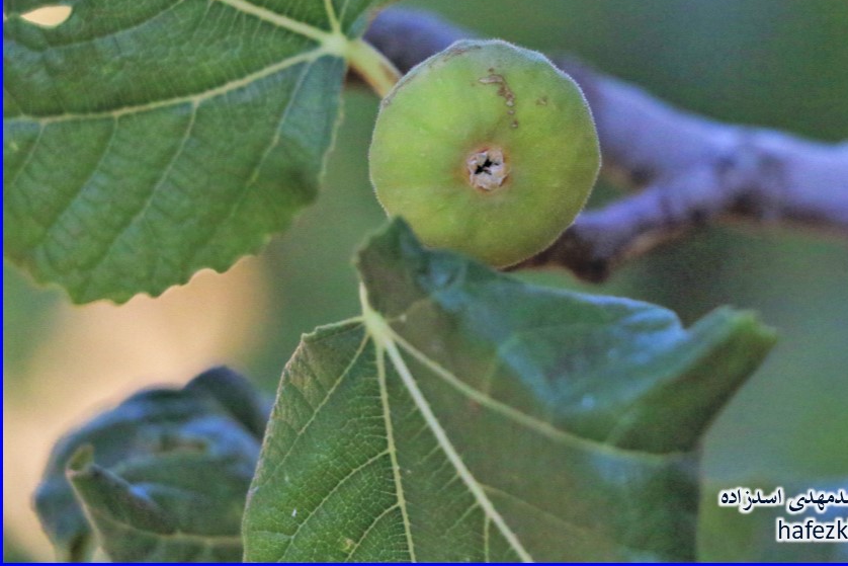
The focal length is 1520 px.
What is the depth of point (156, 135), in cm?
27.9
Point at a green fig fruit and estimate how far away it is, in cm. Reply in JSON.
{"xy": [485, 151], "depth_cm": 23.3}
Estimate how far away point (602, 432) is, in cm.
22.4
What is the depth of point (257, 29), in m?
0.283
